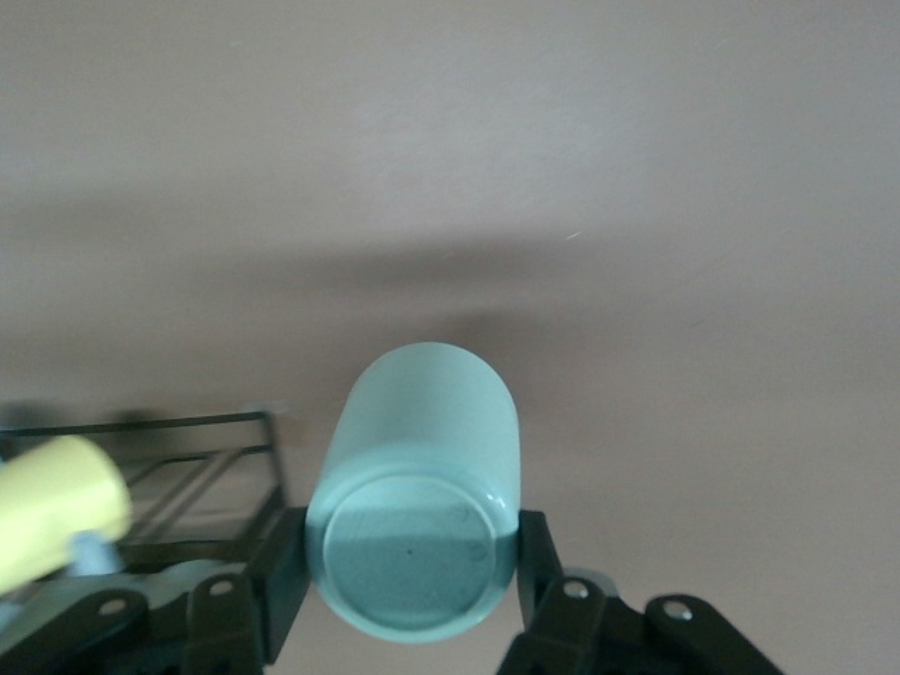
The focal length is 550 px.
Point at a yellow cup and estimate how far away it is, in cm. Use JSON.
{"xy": [58, 506], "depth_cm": 30.9}
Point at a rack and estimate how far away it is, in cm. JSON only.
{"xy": [211, 463], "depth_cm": 42.5}
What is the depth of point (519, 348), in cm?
39.8
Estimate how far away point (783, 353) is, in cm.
39.5
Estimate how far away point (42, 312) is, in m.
0.40
